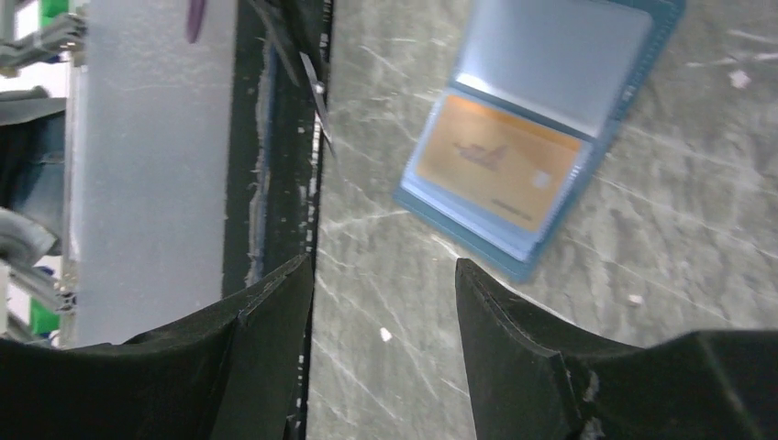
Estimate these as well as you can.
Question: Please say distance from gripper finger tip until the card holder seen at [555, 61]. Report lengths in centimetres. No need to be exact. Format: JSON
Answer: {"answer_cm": 15}

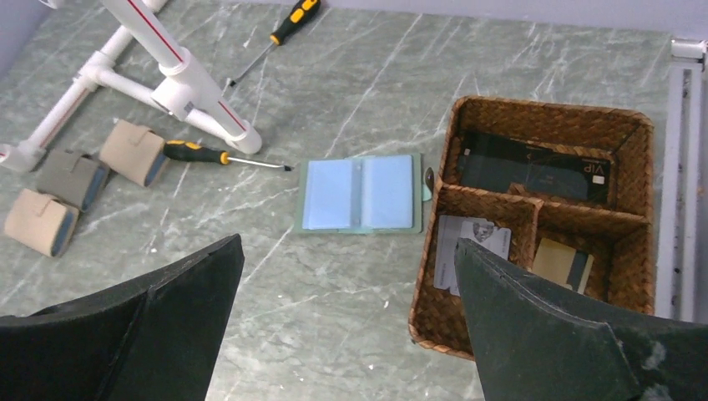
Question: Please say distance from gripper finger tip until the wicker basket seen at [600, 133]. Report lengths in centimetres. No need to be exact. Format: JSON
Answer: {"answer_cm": 38}

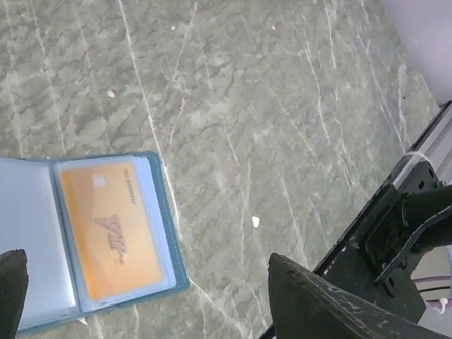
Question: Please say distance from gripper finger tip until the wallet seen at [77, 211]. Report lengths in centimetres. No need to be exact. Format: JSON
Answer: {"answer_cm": 14}

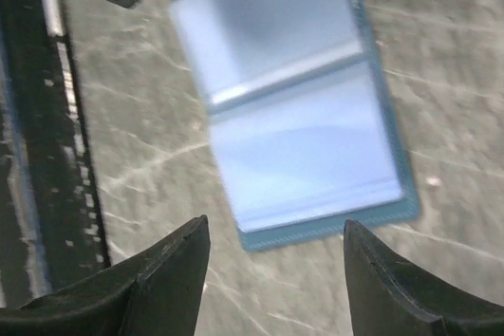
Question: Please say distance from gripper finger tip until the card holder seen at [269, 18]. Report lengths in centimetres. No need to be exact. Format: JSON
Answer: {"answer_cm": 12}

